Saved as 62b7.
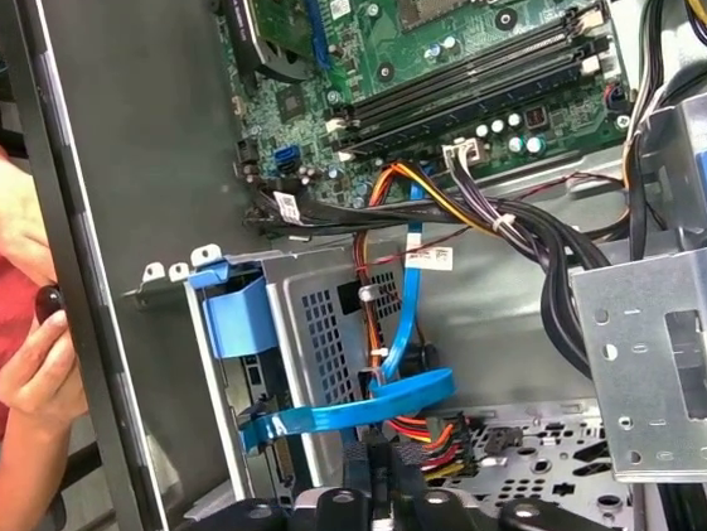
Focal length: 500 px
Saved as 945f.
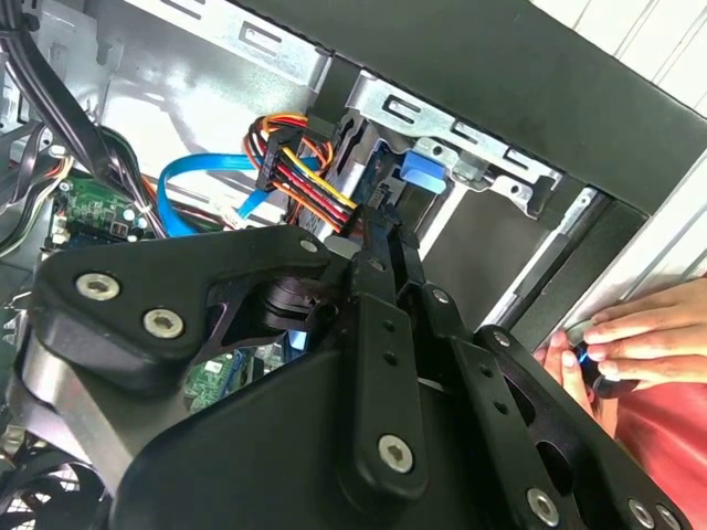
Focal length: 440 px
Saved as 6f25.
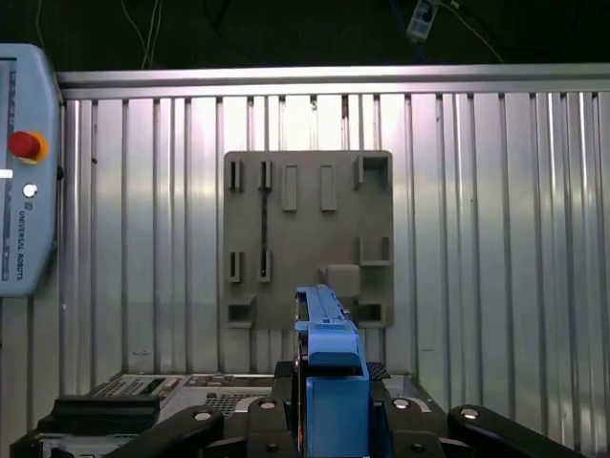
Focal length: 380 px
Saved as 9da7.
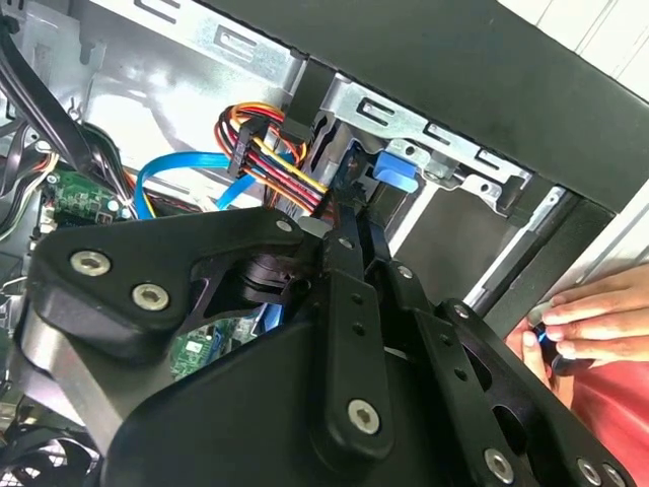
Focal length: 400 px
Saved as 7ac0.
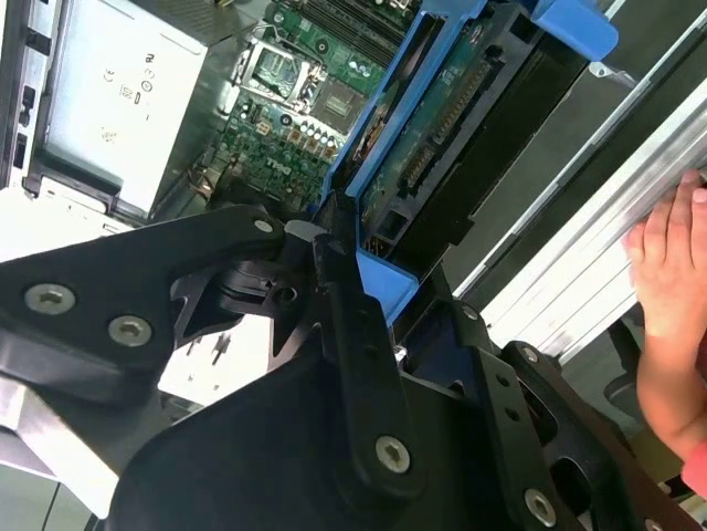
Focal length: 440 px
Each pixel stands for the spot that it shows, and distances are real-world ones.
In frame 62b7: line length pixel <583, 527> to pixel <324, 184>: 10.6 inches
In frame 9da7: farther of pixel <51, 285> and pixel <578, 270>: pixel <578, 270>
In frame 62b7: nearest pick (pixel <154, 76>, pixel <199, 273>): pixel <199, 273>
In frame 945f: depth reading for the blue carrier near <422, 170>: 6.2 inches
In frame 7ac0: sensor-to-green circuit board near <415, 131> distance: 4.9 inches
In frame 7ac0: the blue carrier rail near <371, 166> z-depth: 5.8 inches
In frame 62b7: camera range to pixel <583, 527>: 4.0 inches
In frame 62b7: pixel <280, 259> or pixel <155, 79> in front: pixel <280, 259>
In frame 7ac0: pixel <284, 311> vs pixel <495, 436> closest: pixel <495, 436>
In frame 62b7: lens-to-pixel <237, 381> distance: 8.5 inches
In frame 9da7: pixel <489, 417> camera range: 2.9 inches
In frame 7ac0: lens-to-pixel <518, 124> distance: 4.4 inches
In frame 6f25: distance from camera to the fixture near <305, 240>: 18.3 inches
